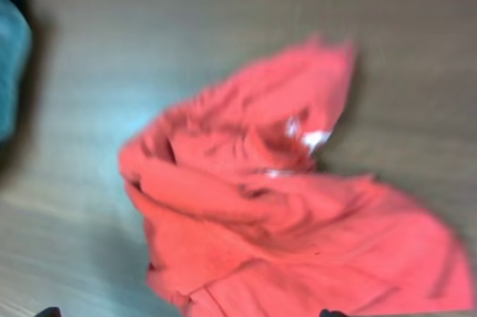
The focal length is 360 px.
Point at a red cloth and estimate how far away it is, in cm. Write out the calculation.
Location: (284, 241)
Opposite edges: (158, 293), (373, 180)
Size in the image = √((373 - 158)² + (293 - 180)²) = 243 px
Actual size ≈ 21.3 cm
Distance = focal length · actual size / size in the image = 360 · 21.3 / 243 = 31.6 cm
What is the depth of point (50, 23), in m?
0.492
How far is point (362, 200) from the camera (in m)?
0.301
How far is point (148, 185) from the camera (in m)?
0.338
